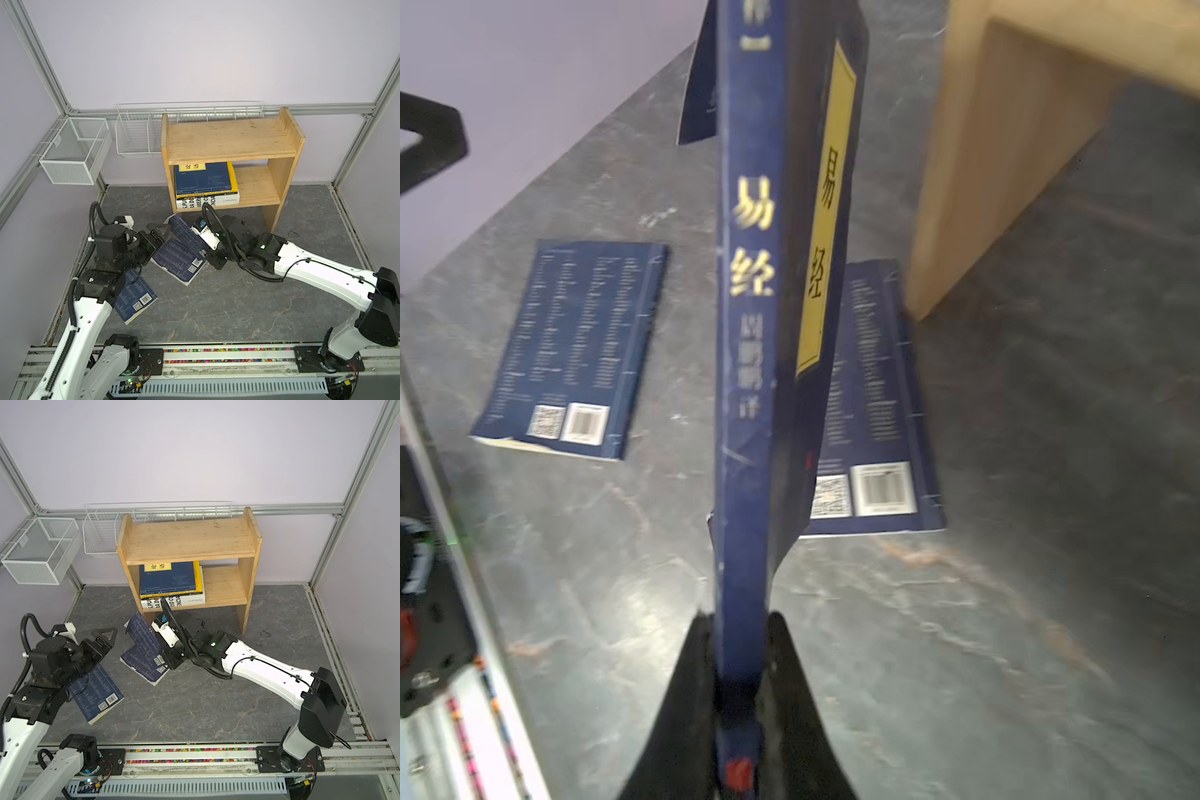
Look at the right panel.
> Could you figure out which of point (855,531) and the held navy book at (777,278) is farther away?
Point (855,531) is the more distant one.
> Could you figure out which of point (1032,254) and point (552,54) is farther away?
Point (552,54) is the more distant one.
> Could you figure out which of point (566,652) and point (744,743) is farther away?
Point (566,652) is the more distant one.
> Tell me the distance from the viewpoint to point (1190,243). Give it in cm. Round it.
The depth is 33cm.
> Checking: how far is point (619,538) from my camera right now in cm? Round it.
Maybe 32cm.
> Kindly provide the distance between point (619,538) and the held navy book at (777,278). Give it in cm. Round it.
I get 31cm.
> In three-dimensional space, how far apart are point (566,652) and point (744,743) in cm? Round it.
It comes to 31cm.
